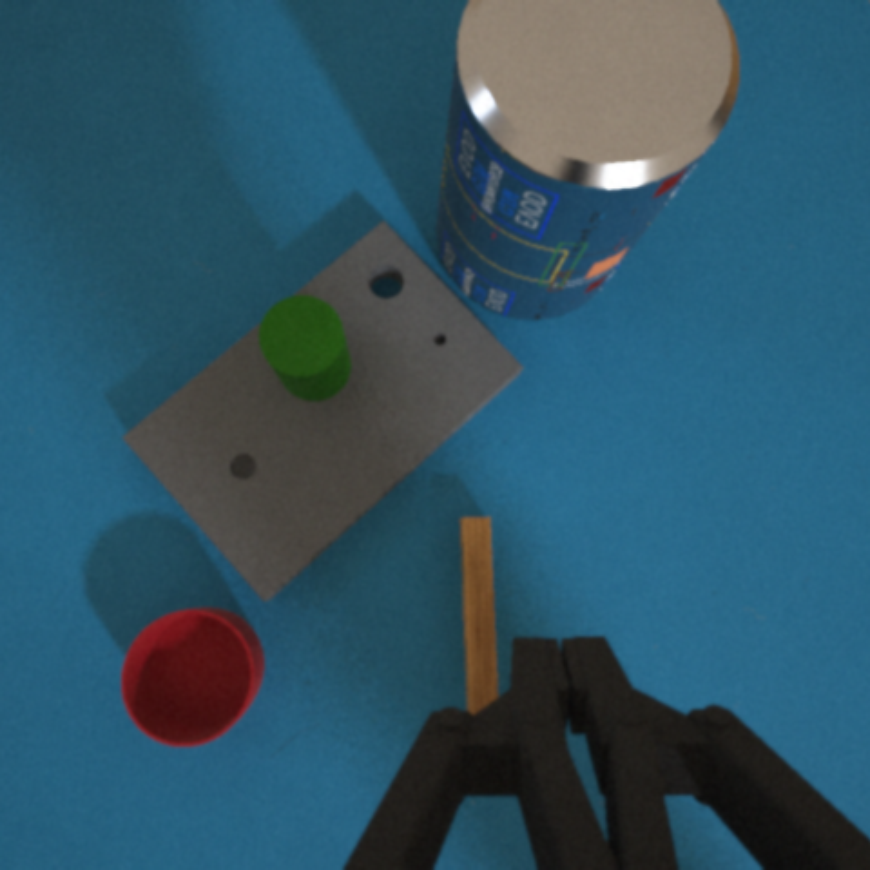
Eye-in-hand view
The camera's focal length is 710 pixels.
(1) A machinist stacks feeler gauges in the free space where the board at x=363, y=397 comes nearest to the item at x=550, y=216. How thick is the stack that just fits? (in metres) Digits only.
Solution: 0.006
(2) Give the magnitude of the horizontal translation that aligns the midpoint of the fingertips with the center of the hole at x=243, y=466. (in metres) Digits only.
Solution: 0.104
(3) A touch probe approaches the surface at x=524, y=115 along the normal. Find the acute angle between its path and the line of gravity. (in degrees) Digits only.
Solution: 0
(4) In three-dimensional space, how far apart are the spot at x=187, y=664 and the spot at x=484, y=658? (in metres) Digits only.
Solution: 0.105
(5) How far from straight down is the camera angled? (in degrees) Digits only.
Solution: 10
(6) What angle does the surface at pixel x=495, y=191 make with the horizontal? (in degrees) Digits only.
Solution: 90
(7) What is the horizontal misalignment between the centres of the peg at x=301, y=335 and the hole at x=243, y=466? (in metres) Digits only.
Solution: 0.045
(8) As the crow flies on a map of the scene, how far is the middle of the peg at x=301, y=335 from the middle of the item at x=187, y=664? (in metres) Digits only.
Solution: 0.115
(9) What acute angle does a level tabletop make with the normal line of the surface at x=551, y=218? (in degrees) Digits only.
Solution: 0
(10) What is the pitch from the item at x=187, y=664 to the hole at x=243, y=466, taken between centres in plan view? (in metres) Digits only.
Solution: 0.072
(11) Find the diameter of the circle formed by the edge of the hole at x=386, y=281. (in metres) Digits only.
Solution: 0.014
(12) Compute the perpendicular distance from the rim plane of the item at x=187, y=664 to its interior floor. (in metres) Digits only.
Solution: 0.020
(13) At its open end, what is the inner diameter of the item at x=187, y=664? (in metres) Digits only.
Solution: 0.041
